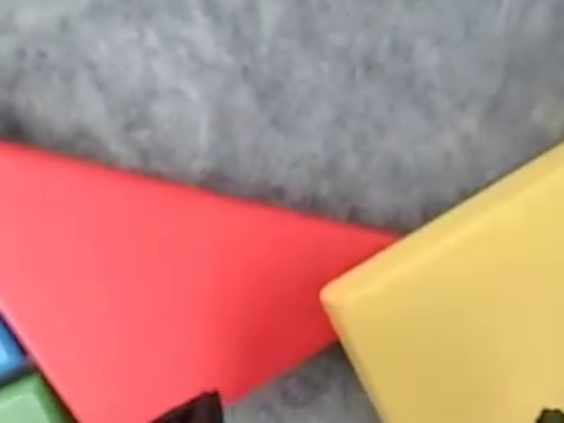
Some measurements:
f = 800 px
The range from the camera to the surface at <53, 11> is 13 cm.
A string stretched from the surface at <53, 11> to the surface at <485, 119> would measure 7 cm.
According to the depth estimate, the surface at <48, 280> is 13 cm from the camera.
